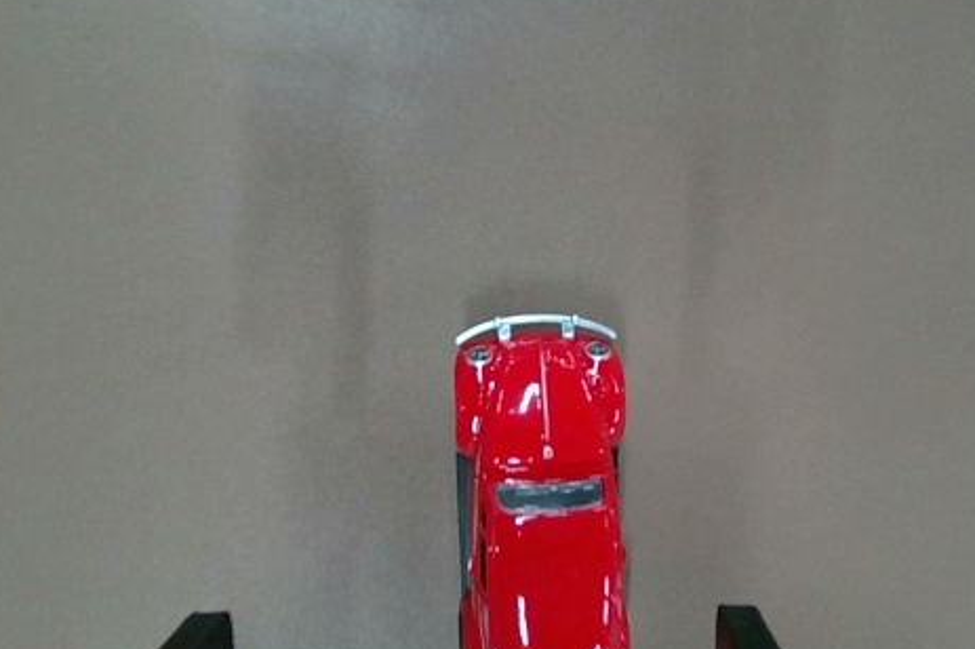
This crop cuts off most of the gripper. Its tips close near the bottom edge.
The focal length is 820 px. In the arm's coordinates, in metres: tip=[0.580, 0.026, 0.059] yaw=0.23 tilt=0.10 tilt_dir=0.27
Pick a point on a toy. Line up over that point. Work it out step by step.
Toy: at (544, 521)
Spot straight below the gripper: (474, 551)
Offset right in the image ≈ 0.017 m
Offset up in the image ≈ 0.009 m
Image right, in the arm's axes = (cos(yaw), sin(yaw)) = (cos(0.23), sin(0.23)) = (0.974, 0.228)
Image up, in the arm's axes = (-sin(yaw), cos(yaw)) = (-0.228, 0.974)
Move = offset right × image right + offset up × image up = 0.017 × (0.974, 0.228) + 0.009 × (-0.228, 0.974) = (0.015, 0.013) m
Goal = tip + move = (0.580, 0.026) + (0.015, 0.013) = (0.595, 0.039) m
Distance to move = √(0.015² + 0.013²) = 0.01985 m
Lined up before the move (within 0.02 m)? 0.01985 < 0.02, so yes
